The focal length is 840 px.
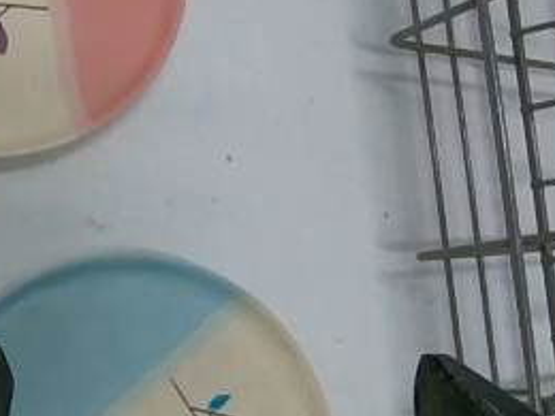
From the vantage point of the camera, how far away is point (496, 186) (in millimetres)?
512

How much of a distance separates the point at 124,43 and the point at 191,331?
0.411 ft

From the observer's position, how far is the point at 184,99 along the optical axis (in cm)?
38.0

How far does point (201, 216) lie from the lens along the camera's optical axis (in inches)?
14.78

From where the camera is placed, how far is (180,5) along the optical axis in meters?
0.377

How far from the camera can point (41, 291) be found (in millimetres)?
312

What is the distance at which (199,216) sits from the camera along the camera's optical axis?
1.229ft

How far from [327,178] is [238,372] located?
0.381ft

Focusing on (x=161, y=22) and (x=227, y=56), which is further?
(x=227, y=56)

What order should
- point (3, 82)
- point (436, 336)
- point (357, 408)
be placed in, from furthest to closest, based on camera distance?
point (436, 336)
point (357, 408)
point (3, 82)

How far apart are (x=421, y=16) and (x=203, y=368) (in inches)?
10.09

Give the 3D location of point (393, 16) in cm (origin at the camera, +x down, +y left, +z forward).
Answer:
(-10.7, -6.5, 48.1)

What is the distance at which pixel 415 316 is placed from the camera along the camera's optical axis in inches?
17.83

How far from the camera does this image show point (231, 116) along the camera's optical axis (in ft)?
1.297

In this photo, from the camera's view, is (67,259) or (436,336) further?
(436,336)

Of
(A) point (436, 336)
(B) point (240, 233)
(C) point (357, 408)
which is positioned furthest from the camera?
(A) point (436, 336)

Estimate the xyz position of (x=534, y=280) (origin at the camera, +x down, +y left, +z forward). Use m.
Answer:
(0.046, -0.161, 0.529)

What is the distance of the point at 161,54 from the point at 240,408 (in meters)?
0.158

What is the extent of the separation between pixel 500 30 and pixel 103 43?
0.956ft

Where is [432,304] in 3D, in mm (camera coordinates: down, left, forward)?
(53, -85, 463)

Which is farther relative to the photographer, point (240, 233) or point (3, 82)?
point (240, 233)

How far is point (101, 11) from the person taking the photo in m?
0.351

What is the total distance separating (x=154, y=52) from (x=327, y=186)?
0.379 ft
